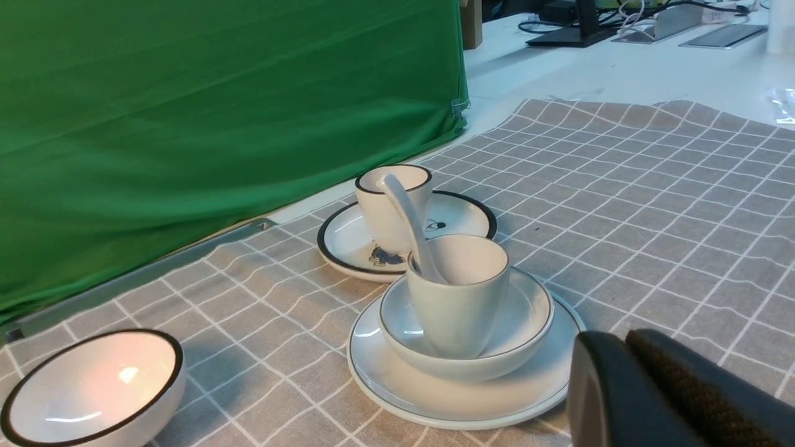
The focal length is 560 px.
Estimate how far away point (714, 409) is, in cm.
8.6
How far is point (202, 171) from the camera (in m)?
0.66
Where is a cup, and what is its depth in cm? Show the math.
Pixel: (456, 306)
Opposite edges: (410, 296), (506, 296)
Apparent span = 506 - 410 = 96 px
Real span ≈ 6.7 cm
Depth = focal length * real span / apparent span = 560 * 6.7 / 96 = 39.1 cm
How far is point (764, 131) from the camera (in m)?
0.80
